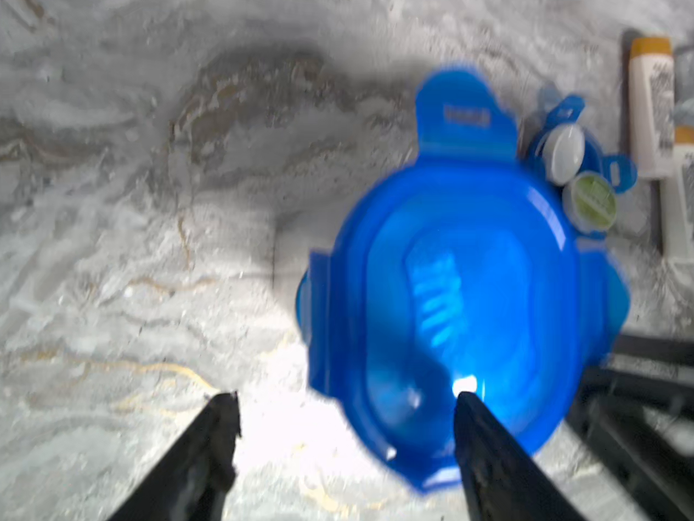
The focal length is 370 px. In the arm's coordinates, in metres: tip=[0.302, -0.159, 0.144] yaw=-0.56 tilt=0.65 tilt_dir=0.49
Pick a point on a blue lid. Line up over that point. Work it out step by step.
Blue lid: pixel (442, 299)
Going straight down, the gripper lands at: (329, 396)
Error right in the picture ≈ 0.037 m
Error up in the picture ≈ 0.024 m
Picture right, in the arm's axes = (cos(yaw), sin(yaw)) = (cos(-0.56), sin(-0.56)) = (0.847, -0.531)
Picture up, in the arm's axes = (-sin(yaw), cos(yaw)) = (0.531, 0.847)
Move = error right × picture right + error up × picture up = 0.037 × (0.847, -0.531) + 0.024 × (0.531, 0.847) = (0.044, 0.001) m
Goal = tip + move = (0.302, -0.159) + (0.044, 0.001) = (0.346, -0.158) m
Length of the move = √(0.044² + 0.001²) = 0.044 m
Lined up before moving (within 0.02 m)? 0.044 ≥ 0.02, so no
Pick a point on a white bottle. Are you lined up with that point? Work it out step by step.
White bottle: pixel (650, 70)
Going straight down, the gripper lands at: (329, 396)
Error right in the picture ≈ 0.337 m
Error up in the picture ≈ 0.182 m
Picture right, in the arm's axes = (cos(yaw), sin(yaw)) = (cos(-0.56), sin(-0.56)) = (0.847, -0.531)
Picture up, in the arm's axes = (-sin(yaw), cos(yaw)) = (0.531, 0.847)
Move = error right × picture right + error up × picture up = 0.337 × (0.847, -0.531) + 0.182 × (0.531, 0.847) = (0.382, -0.025) m
Goal = tip + move = (0.302, -0.159) + (0.382, -0.025) = (0.684, -0.184) m
Length of the move = √(0.382² + (-0.025)²) = 0.383 m
Lined up (within 0.02 m)? 0.383 ≥ 0.02, so no
